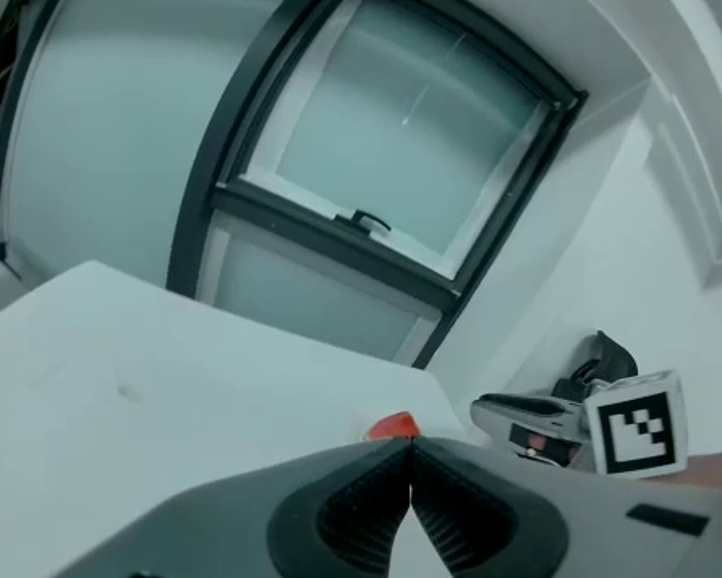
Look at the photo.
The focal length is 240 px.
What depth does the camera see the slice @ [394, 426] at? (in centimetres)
Somewhere near 29.0 cm.

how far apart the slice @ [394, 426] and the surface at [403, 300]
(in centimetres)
About 56.5 cm apart.

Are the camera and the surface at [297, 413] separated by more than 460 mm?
No

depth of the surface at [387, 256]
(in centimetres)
The depth is 72.7 cm.

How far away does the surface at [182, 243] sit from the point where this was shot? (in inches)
Around 27.2 in.

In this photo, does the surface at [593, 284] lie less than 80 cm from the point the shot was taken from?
Yes

